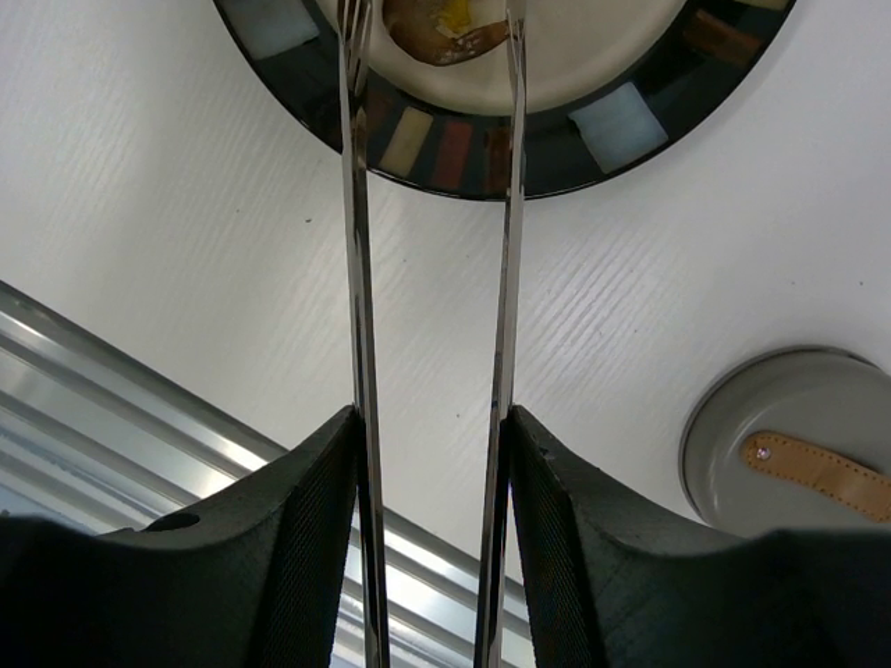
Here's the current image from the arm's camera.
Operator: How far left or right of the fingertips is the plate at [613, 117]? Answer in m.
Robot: right 0.068 metres
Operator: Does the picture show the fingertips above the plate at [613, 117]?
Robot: no
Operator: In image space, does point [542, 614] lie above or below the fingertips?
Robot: below
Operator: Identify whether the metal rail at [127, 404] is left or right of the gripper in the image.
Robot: left
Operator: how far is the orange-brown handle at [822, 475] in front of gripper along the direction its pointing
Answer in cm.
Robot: 2.7 centimetres
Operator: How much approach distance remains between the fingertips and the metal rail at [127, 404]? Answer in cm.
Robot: 6.9 centimetres
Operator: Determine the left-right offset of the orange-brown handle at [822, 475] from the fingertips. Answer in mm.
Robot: right 172 millimetres
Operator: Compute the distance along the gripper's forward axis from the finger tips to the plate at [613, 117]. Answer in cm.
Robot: 11.8 centimetres
